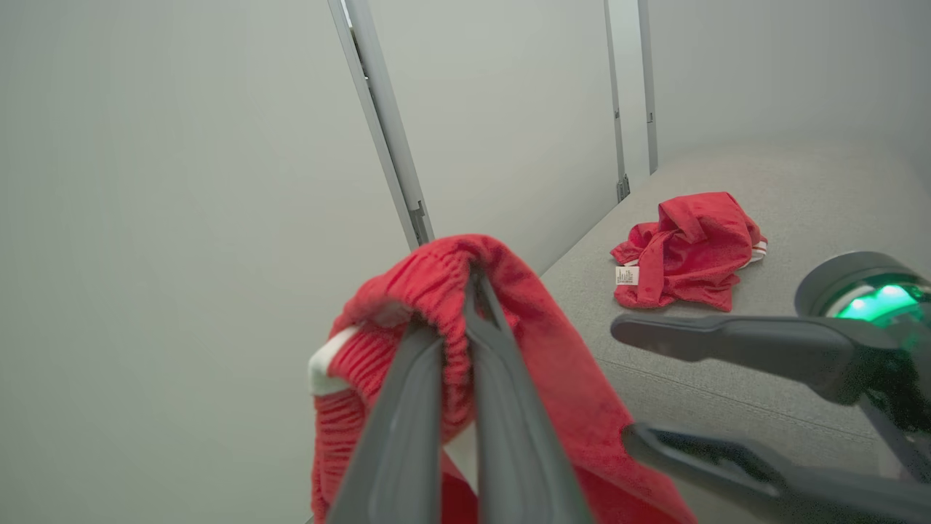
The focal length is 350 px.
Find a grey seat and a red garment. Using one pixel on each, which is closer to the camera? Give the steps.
Grey seat: pixel (832, 195), depth ~ 61.5 cm
Red garment: pixel (689, 248), depth ~ 44.6 cm
Compare the depths: 44.6 < 61.5
Answer: red garment
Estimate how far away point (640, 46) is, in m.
1.327
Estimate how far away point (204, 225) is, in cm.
47.8
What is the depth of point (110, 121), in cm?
39.5
